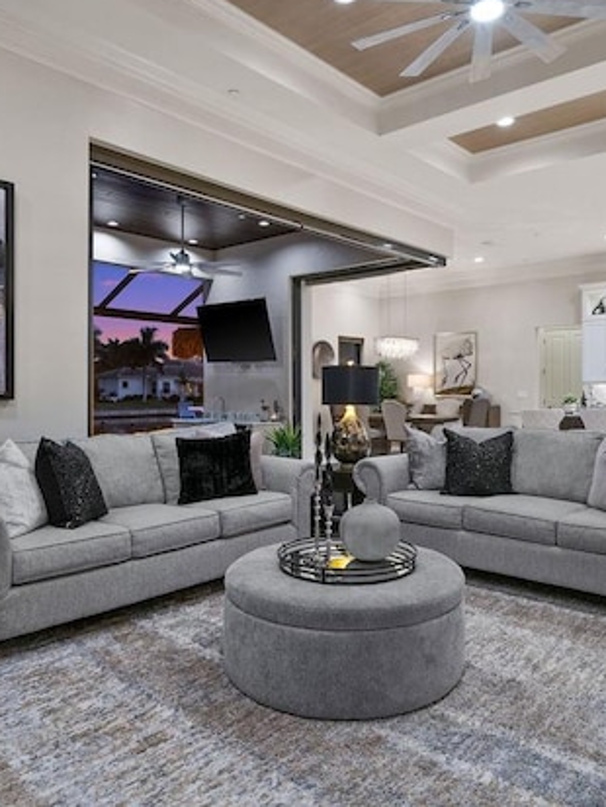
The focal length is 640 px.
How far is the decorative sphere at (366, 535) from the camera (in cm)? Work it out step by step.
Edges: (339, 534), (400, 534)
True size ≈ 25.4 cm
Size in pixels = 400 - 339 = 61 px
Distance = focal length · true size / size in pixels = 640 · 25.4 / 61 = 266.5 cm
